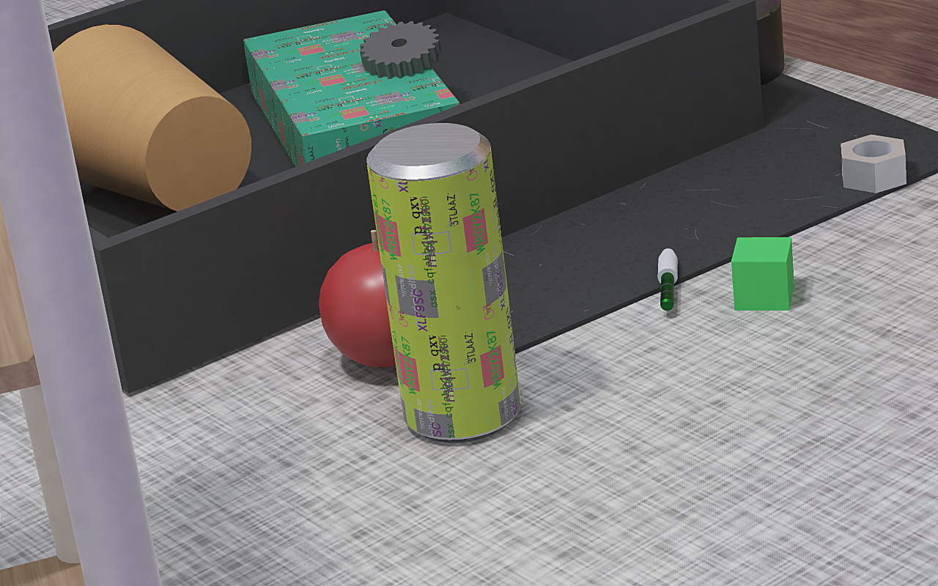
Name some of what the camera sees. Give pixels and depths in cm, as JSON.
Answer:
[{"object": "cube", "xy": [763, 274], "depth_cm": 111.5}, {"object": "cup", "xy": [147, 121], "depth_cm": 122.4}]

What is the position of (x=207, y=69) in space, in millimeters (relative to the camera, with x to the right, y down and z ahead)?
(-157, -135, 1429)

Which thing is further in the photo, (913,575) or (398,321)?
(398,321)

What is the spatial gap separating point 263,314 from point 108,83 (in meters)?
0.186

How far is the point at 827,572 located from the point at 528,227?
13.89 inches

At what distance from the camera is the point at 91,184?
1.300 metres

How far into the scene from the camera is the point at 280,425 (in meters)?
1.078

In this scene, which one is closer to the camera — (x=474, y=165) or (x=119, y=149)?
(x=474, y=165)

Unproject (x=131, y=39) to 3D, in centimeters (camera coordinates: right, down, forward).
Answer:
(-18.4, -13.8, 129.2)

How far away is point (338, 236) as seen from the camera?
1159 mm

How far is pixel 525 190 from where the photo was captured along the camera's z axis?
1.221 metres

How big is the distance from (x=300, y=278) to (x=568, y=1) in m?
0.331

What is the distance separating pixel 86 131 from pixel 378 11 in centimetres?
29.0

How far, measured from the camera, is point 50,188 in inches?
24.18

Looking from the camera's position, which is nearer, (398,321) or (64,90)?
(398,321)

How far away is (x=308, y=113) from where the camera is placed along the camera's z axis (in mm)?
1299

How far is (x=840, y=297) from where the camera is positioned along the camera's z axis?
1128mm

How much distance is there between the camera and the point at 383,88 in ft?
4.329
